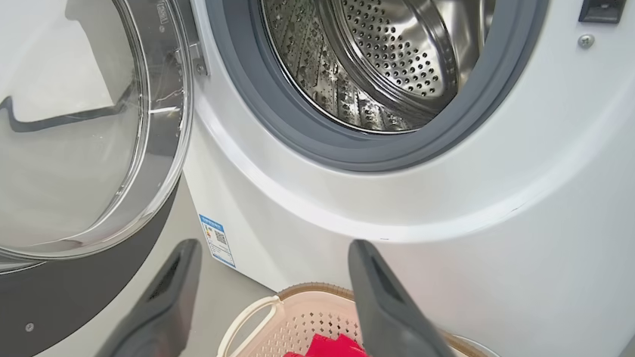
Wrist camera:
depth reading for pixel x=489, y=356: 0.429 m
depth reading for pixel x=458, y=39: 0.675 m
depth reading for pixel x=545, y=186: 0.315 m
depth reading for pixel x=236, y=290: 0.686 m
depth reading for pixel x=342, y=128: 0.485 m
